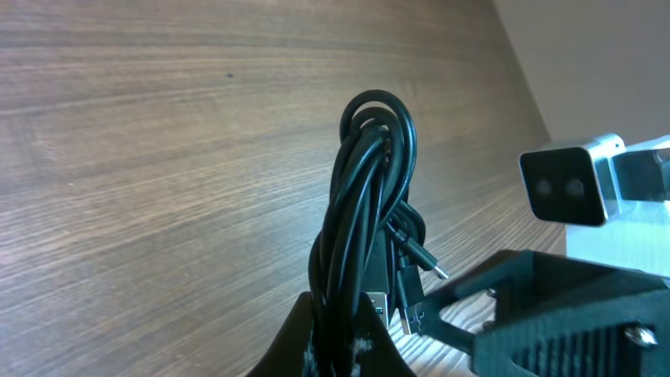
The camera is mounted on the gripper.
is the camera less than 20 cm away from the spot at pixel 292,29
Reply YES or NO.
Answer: NO
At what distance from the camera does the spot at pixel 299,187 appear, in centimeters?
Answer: 34.0
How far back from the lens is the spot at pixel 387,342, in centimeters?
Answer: 6.5
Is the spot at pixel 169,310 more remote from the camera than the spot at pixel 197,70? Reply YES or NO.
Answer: NO
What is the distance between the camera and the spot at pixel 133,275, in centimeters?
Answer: 23.7
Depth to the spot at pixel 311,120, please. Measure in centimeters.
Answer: 37.1
